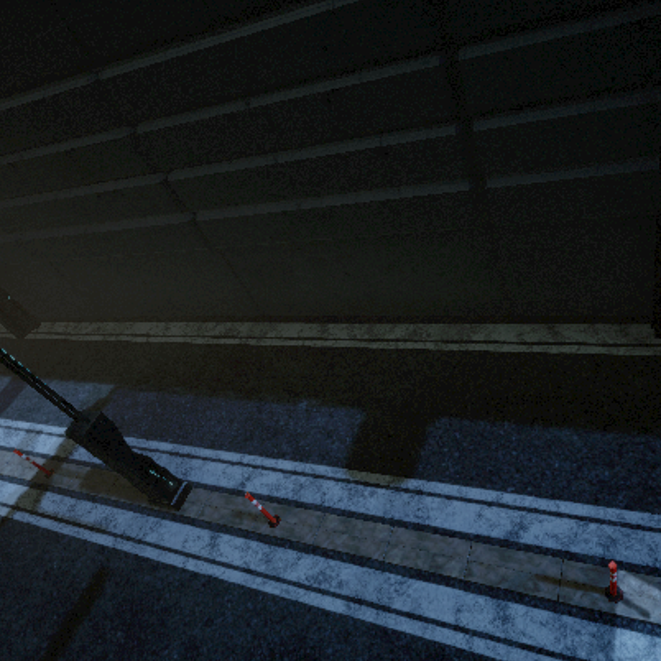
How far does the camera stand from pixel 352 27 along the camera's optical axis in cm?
705

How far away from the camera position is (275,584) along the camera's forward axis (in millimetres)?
8090

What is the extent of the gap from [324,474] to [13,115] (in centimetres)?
899

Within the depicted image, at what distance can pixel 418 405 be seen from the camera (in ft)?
30.9

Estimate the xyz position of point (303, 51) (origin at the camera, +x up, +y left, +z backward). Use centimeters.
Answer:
(384, 33, -758)

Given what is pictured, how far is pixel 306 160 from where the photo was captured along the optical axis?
8912 millimetres

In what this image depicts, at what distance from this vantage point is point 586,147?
271 inches

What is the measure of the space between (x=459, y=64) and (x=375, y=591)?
23.8 ft

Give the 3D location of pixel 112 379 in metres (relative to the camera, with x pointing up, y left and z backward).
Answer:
(-1.27, 5.46, -13.97)

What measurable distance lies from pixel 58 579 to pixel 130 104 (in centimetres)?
855

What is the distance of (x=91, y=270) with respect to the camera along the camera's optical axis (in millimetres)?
14627

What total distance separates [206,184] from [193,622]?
753 centimetres

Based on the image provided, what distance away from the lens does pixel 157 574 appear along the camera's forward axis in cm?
914

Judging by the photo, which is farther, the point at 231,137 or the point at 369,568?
the point at 231,137

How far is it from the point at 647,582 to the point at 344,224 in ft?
23.6

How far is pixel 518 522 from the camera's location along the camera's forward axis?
23.6 feet

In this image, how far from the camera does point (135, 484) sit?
31.6 ft

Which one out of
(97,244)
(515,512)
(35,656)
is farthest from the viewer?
(97,244)

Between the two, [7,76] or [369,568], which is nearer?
[369,568]

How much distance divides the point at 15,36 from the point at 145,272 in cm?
533

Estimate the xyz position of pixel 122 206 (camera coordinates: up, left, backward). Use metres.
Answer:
(2.57, 4.29, -11.72)

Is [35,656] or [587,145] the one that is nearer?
[587,145]

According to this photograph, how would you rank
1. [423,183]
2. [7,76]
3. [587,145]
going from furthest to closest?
[7,76] > [423,183] > [587,145]
